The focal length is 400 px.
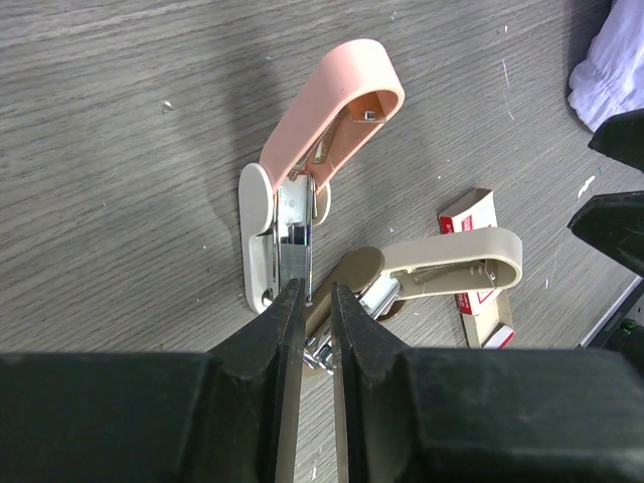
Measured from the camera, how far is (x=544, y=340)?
33.2 cm

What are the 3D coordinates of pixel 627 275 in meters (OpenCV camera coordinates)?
(0.329, 0.035, 0.420)

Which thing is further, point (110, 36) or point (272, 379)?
point (110, 36)

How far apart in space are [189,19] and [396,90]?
8.3 centimetres

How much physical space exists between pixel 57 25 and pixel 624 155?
0.196 m

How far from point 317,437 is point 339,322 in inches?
5.03

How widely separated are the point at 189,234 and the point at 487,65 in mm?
198

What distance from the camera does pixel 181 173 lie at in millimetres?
143

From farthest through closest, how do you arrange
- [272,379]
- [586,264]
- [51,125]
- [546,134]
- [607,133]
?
1. [586,264]
2. [546,134]
3. [607,133]
4. [51,125]
5. [272,379]

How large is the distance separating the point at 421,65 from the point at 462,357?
0.653ft

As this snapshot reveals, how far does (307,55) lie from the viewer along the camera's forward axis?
16.4cm

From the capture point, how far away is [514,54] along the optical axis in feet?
0.804

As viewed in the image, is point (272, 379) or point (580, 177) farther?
point (580, 177)

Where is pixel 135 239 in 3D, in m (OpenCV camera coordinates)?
(-0.066, -0.001, 0.138)

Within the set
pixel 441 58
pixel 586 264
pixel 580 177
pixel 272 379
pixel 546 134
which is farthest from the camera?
pixel 586 264

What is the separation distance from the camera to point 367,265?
17.8 cm

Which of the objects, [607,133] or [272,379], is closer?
[272,379]

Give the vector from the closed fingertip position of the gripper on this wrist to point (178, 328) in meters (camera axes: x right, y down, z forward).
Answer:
(-0.053, 0.016, 0.002)

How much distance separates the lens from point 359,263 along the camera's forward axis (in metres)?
0.182

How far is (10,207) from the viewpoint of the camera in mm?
116

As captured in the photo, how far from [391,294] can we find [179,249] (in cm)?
9.6

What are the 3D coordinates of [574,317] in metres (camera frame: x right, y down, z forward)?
(0.231, 0.068, 0.359)

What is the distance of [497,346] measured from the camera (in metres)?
0.272

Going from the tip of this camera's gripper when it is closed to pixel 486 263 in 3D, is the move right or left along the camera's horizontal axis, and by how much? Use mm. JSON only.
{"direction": "right", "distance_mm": 66}

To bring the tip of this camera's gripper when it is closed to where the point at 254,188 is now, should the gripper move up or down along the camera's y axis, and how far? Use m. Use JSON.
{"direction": "up", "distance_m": 0.037}

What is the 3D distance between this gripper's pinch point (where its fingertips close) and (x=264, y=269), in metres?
0.024

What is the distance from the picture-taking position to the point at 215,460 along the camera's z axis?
4.0 cm
